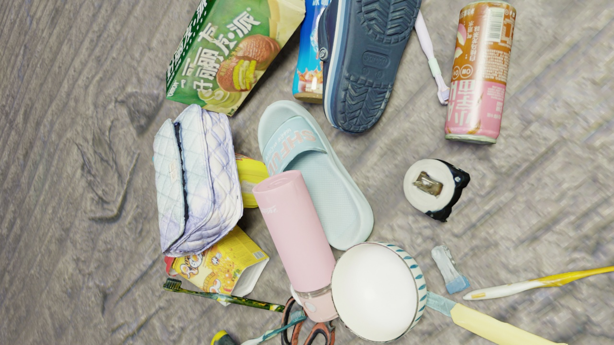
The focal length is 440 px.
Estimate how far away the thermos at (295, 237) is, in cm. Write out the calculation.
Edge pixels: (273, 175), (331, 319)
Physical size parallel to the image plane ≈ 20.4 cm
Size in the image = √((331 - 273)² + (319 - 175)²) = 155 px
Depth = focal length · physical size / size in the image = 440 · 20.4 / 155 = 57.9 cm
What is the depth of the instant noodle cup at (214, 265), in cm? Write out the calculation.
Edge pixels: (170, 275), (247, 235)
Physical size parallel to the image plane ≈ 13.7 cm
Size in the image = √((247 - 170)² + (275 - 235)²) = 87 px
Depth = focal length · physical size / size in the image = 440 · 13.7 / 87 = 69.3 cm
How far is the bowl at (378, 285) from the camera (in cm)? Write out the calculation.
Edge pixels: (378, 242), (378, 342)
Physical size parallel to the image plane ≈ 12.2 cm
Size in the image = 342 - 242 = 100 px
Depth = focal length · physical size / size in the image = 440 · 12.2 / 100 = 53.7 cm
